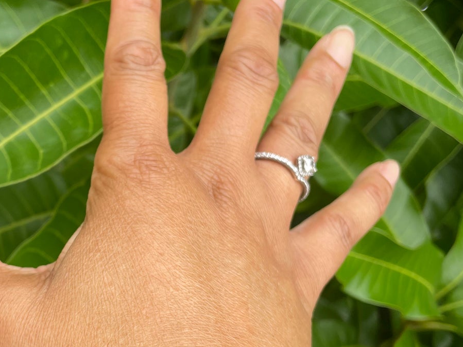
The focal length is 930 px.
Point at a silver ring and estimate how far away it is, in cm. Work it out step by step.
Pixel: (295, 170)
Opposite edges: (257, 151), (310, 177)
Size in pixels = √((310 - 257)² + (177 - 151)²) = 59 px
Actual size ≈ 2.0 cm
Distance from the camera = focal length × actual size / size in pixels = 930 × 2.0 / 59 = 31.5 cm
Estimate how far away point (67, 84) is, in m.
0.308
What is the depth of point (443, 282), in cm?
35.2
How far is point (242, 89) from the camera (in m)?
0.301
